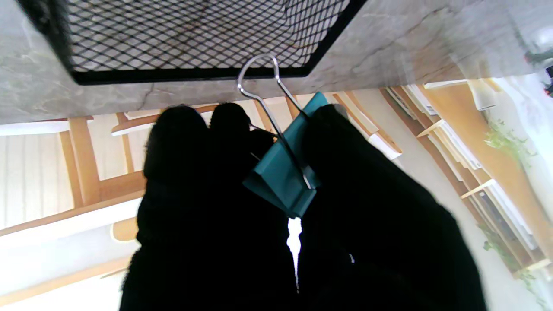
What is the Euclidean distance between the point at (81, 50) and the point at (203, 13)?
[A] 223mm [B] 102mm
[B] 102mm
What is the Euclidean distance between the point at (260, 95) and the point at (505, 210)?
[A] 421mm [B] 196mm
[A] 421mm
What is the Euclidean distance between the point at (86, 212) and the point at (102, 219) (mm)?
18mm
